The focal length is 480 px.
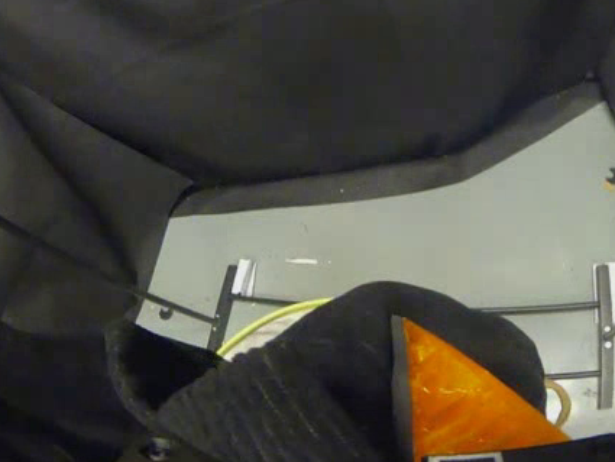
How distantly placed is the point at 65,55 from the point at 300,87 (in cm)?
52.1

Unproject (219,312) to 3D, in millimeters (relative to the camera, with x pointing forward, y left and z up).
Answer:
(1139, 222, -235)

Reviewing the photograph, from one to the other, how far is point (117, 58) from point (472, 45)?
28.37 inches

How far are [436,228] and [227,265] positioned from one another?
0.541 meters

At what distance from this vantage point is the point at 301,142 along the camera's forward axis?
1.029m

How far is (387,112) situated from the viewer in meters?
0.944

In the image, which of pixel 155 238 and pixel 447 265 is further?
pixel 155 238

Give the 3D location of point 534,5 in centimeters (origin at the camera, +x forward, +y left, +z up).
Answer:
(68.7, -41.8, 46.4)

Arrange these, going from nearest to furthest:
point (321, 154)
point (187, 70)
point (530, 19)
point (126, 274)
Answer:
point (530, 19) → point (187, 70) → point (321, 154) → point (126, 274)

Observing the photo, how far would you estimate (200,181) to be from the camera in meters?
1.162

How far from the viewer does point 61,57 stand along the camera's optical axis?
831 mm

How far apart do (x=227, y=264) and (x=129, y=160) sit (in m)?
0.389

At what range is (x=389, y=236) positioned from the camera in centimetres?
106.9

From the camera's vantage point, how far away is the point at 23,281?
105.0 cm

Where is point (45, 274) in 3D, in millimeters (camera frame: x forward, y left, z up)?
(1100, 698, -169)

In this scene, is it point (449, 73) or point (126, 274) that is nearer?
point (449, 73)

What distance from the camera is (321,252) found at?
1119mm

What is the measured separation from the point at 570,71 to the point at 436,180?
1.462 feet

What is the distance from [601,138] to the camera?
941mm

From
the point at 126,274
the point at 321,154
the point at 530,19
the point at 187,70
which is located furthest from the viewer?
the point at 126,274

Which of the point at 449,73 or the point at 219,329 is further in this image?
the point at 219,329

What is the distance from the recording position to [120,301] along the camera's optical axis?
132.1cm

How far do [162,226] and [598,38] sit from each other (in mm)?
1204
